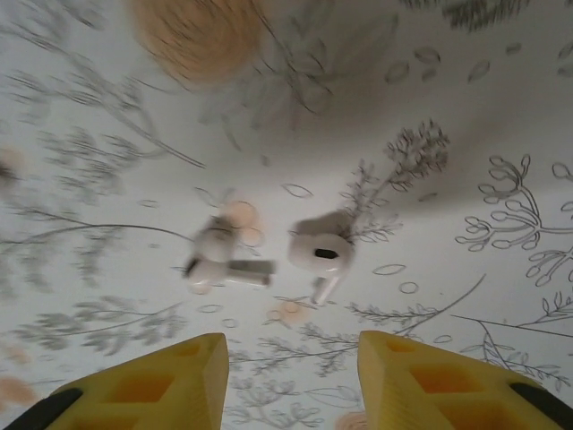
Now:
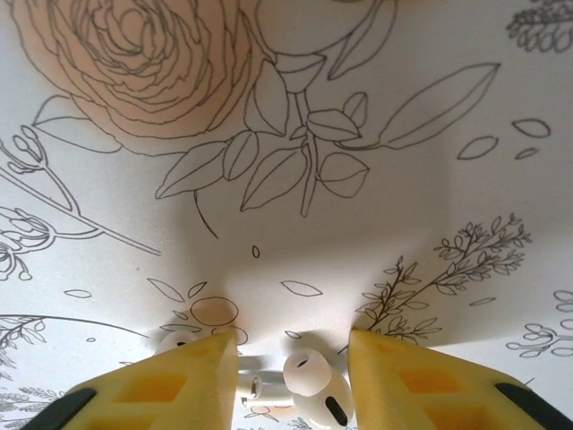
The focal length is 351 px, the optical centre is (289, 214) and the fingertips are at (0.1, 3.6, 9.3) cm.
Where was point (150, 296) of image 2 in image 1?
[196, 203]
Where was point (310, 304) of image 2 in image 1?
[305, 204]
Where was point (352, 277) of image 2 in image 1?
[330, 178]
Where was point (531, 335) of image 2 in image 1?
[472, 228]
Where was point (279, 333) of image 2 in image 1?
[286, 232]
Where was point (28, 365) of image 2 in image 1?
[111, 272]
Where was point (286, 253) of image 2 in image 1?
[285, 161]
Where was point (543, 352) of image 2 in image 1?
[485, 245]
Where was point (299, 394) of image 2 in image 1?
[305, 279]
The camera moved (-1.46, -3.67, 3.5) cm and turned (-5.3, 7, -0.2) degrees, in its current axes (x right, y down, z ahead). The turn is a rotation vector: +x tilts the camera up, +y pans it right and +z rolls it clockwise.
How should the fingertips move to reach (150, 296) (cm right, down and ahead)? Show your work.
Same point in image 1: (196, 203)
Lens distortion: small
Without the rotation = (196, 203) rotated by (5.3, -7, 0.2) degrees = (148, 169)
Disparity in y = 169 - 296 = -127 px
Pixels from centre = 169 - 214 = -45 px
Depth = (focal length * move down - pixels from centre * move ahead) / disparity = (351 * (-3.67) - (-45) * 3.5) / (-127) = (-1288.17 - (-157.5)) / (-127) = -1130.67 / (-127) = 8.9 cm
Right of the camera = (x - centre x) * depth / focal length = (150 - 289) * 8.9 / 351 = -3.5 cm
Down from the camera = (y - centre y) * depth / focal length = (296 - 214) * 8.9 / 351 = 2.1 cm
From the fingertips = (right, down, depth) - fingertips = (-3.5, 2.1, 8.9) - (0.1, 3.6, 9.3) = (-3.6, -1.5, -0.4) cm
Would the fingertips close on that exact spot? maybe
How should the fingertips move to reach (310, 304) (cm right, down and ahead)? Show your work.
Same point in image 1: (305, 204)
Lens distortion: small
Without the rotation = (305, 204) rotated by (5.3, -7, 0.2) degrees = (262, 171)
Disparity in y = 171 - 304 = -133 px
Pixels from centre = 171 - 214 = -43 px
Depth = (focal length * move down - pixels from centre * move ahead) / disparity = (351 * (-3.67) - (-43) * 3.5) / (-133) = (-1288.17 - (-150.5)) / (-133) = -1137.67 / (-133) = 8.6 cm
Right of the camera = (x - centre x) * depth / focal length = (310 - 289) * 8.6 / 351 = 0.5 cm
Down from the camera = (y - centre y) * depth / focal length = (304 - 214) * 8.6 / 351 = 2.2 cm
From the fingertips = (right, down, depth) - fingertips = (0.5, 2.2, 8.6) - (0.1, 3.6, 9.3) = (0.4, -1.4, -0.7) cm
Would the fingertips close on that exact spot? maybe
